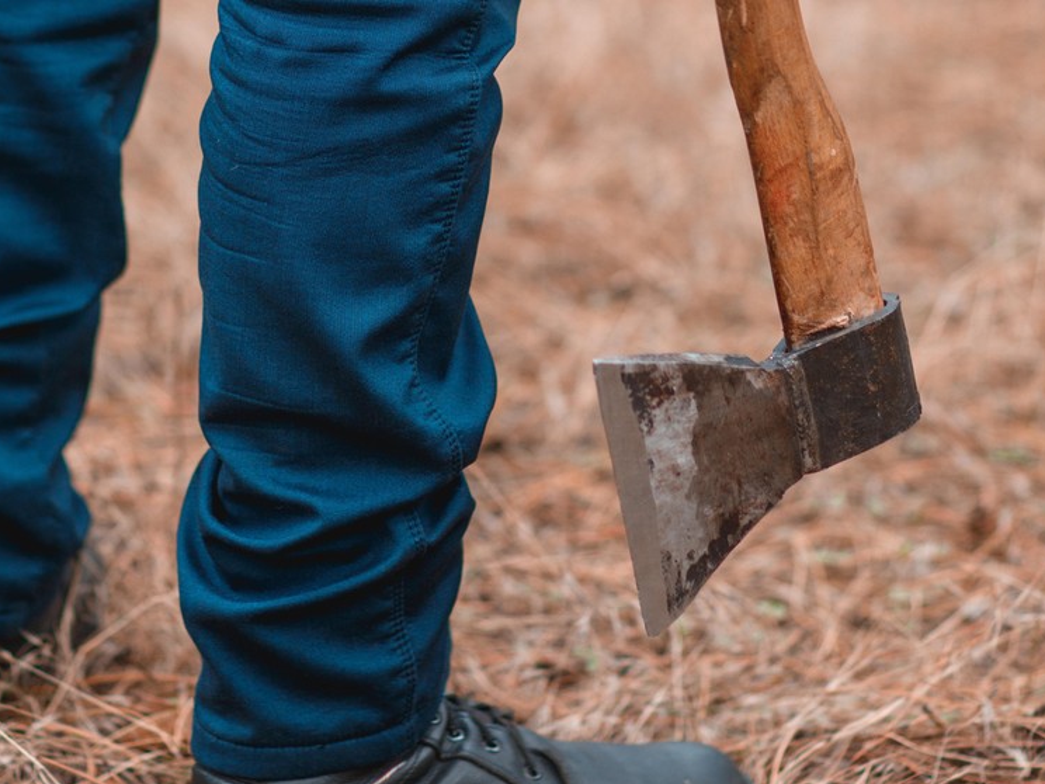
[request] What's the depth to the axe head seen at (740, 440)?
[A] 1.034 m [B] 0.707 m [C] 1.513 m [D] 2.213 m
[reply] [A]
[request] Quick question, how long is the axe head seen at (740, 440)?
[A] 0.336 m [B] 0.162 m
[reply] [B]
